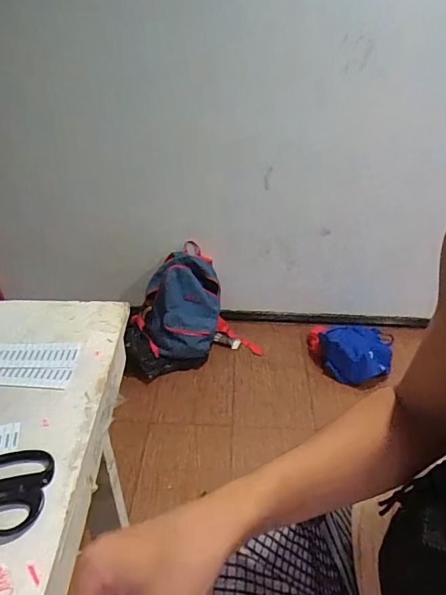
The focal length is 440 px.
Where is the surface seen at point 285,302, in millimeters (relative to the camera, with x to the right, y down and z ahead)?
(273, 22, 1930)

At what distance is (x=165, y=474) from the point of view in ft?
4.573

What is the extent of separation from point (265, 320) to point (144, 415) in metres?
0.713

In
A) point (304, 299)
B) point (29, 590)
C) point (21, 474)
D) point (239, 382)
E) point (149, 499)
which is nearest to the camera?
point (29, 590)

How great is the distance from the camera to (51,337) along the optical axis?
586 millimetres

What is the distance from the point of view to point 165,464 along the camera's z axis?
141.9 centimetres

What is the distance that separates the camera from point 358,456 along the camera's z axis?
14.13 inches

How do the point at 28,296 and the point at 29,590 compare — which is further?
the point at 28,296

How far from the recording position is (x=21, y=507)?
39.8cm

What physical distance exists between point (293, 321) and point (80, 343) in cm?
148.5

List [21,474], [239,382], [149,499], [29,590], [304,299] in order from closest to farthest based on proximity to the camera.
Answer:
[29,590] < [21,474] < [149,499] < [239,382] < [304,299]

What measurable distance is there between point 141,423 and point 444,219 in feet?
4.800

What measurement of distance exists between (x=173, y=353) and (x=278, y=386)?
1.410 feet

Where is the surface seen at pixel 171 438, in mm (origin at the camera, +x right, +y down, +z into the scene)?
(-178, 485, 1504)

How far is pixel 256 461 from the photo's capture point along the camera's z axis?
1458 millimetres

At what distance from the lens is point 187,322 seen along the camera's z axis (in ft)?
5.607

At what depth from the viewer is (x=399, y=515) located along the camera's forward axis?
375mm

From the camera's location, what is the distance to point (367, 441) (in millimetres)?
365

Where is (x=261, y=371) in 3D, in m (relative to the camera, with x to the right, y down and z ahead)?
(0.156, 0.297, 1.756)

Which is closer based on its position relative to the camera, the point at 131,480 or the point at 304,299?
the point at 131,480

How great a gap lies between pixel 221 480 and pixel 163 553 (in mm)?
1241

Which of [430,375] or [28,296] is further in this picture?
[28,296]

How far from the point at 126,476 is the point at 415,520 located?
1.153m
